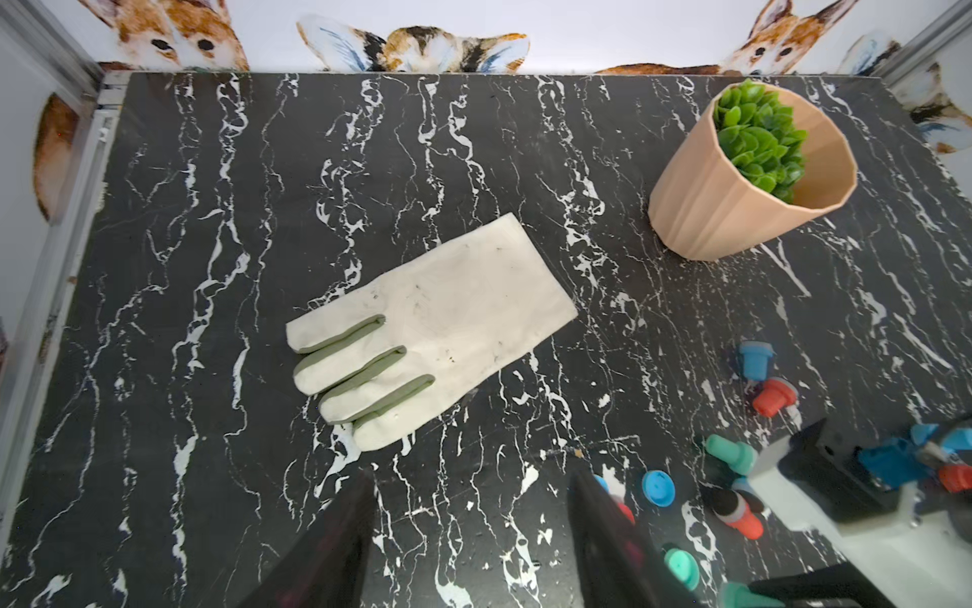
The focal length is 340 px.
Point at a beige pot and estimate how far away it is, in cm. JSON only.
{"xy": [725, 210], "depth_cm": 30.4}
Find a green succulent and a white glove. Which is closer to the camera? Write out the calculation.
Green succulent: pixel (756, 141), depth ≈ 29.2 cm
White glove: pixel (448, 309), depth ≈ 32.9 cm
Depths: 29.2 < 32.9
Closer to the camera: green succulent
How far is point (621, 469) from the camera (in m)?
0.31
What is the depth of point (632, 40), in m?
0.48
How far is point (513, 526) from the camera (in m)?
0.28
